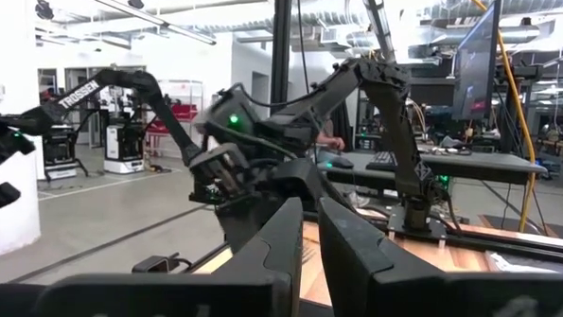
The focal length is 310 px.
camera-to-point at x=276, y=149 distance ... 0.41 m.
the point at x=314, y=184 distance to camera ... 0.38 m.
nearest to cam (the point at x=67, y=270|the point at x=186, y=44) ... The point at x=67, y=270.
